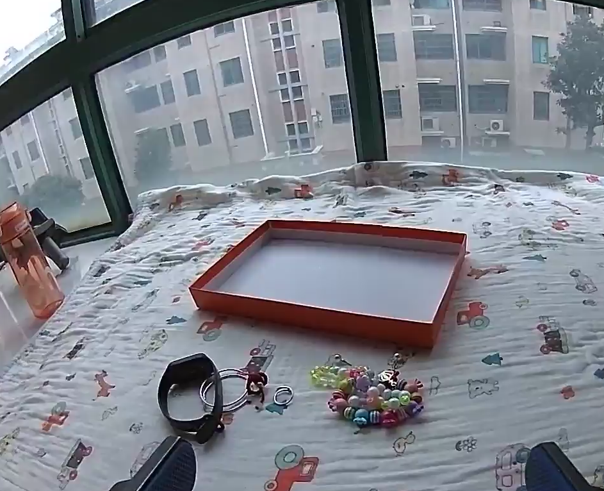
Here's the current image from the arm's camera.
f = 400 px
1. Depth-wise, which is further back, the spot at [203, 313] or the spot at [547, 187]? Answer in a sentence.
Between the spot at [203, 313] and the spot at [547, 187], the object deeper in the scene is the spot at [547, 187].
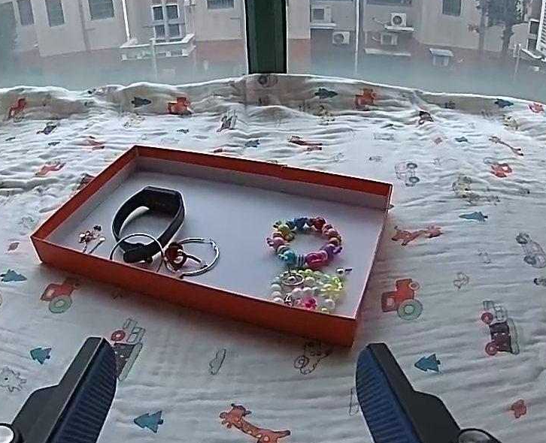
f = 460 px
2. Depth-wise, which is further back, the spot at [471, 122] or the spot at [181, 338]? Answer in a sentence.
Between the spot at [471, 122] and the spot at [181, 338], the object deeper in the scene is the spot at [471, 122].
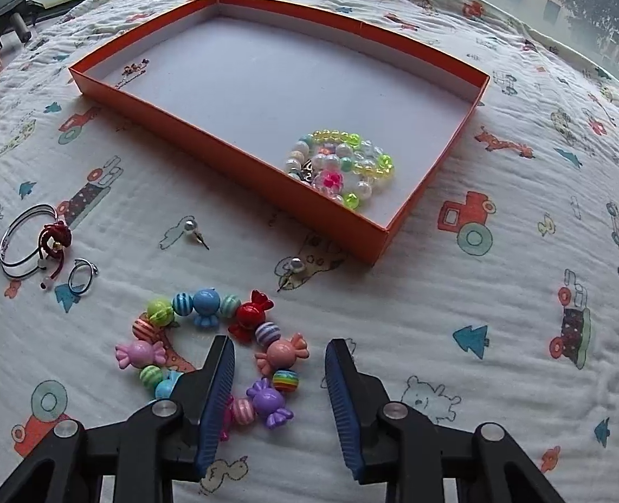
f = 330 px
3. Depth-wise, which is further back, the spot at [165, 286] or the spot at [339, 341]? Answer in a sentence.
Between the spot at [165, 286] and the spot at [339, 341], the object deeper in the scene is the spot at [165, 286].
